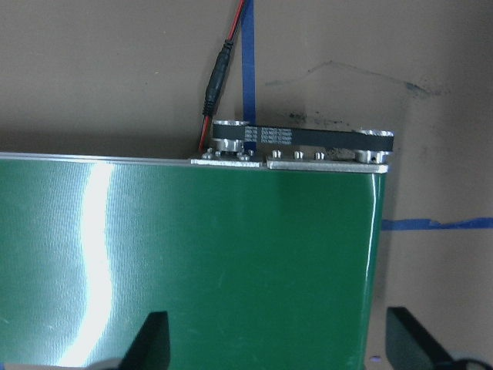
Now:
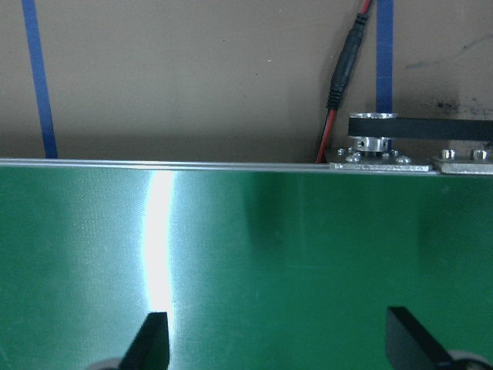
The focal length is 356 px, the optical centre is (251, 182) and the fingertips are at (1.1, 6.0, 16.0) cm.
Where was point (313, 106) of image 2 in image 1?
[193, 113]
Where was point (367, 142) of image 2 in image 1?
[226, 143]
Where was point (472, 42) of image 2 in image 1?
[314, 67]
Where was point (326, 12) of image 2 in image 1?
[202, 37]
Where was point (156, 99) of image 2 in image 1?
[62, 99]
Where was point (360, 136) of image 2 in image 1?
[221, 138]
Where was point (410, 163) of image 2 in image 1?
[248, 161]
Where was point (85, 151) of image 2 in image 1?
out of view
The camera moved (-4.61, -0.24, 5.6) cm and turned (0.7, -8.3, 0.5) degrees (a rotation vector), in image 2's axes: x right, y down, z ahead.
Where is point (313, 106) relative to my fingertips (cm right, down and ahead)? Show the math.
Same point in image 1: (193, 113)
Lens distortion: small
With the camera's turn undone = (193, 113) rotated by (-0.7, 8.3, -0.5) degrees = (245, 119)
Parallax in x = 245 − 313 = -68 px
Pixels from centre = 245 − 251 = -6 px
Depth = (focal length × move right − pixels from centre × move ahead) ÷ parallax = (356 × (-4.61) − (-6) × 5.6) ÷ (-68) = (-1641.16 − (-33.6)) ÷ (-68) = -1607.56 ÷ (-68) = 23.6 cm
Right of the camera = (x − centre x) × depth ÷ focal length = (313 − 251) × 23.6 ÷ 356 = 4.1 cm
Down from the camera = (y − centre y) × depth ÷ focal length = (106 − 182) × 23.6 ÷ 356 = -5.0 cm
Offset = (right, down, depth) − fingertips = (4.1, -5.0, 23.6) − (1.1, 6.0, 16.0) = (3.0, -11.0, 7.6) cm
Between the fingers? no
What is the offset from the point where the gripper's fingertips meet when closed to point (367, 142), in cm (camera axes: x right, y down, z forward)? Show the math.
Same point in image 1: (226, 143)
Lens distortion: small
With the camera's turn undone = (226, 143) rotated by (-0.7, 8.3, -0.5) degrees = (277, 147)
Parallax in x = 277 − 367 = -90 px
Pixels from centre = 277 − 251 = 26 px
Depth = (focal length × move right − pixels from centre × move ahead) ÷ parallax = (356 × (-4.61) − 26 × 5.6) ÷ (-90) = (-1641.16 − 145.6) ÷ (-90) = -1786.76 ÷ (-90) = 19.9 cm
Right of the camera = (x − centre x) × depth ÷ focal length = (367 − 251) × 19.9 ÷ 356 = 6.5 cm
Down from the camera = (y − centre y) × depth ÷ focal length = (142 − 182) × 19.9 ÷ 356 = -2.2 cm
Offset = (right, down, depth) − fingertips = (6.5, -2.2, 19.9) − (1.1, 6.0, 16.0) = (5.4, -8.2, 3.9) cm
Between the fingers? no
